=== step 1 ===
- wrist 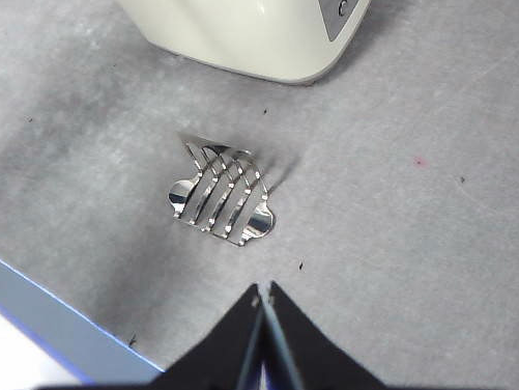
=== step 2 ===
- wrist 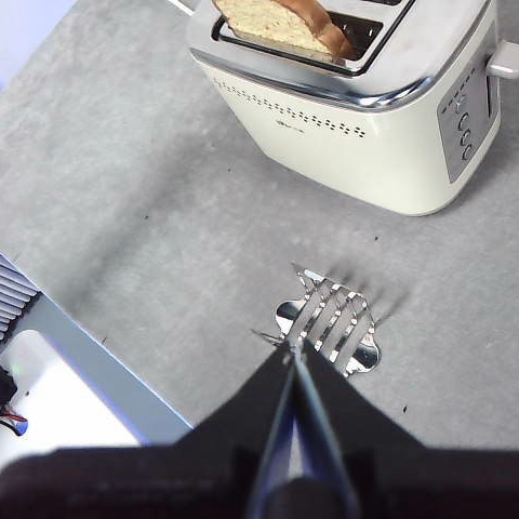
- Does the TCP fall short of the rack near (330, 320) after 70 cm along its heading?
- No
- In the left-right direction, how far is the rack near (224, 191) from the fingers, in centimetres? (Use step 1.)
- That's 3.8 cm left.
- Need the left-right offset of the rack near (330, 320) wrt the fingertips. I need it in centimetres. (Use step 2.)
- 3.2 cm right, approximately.
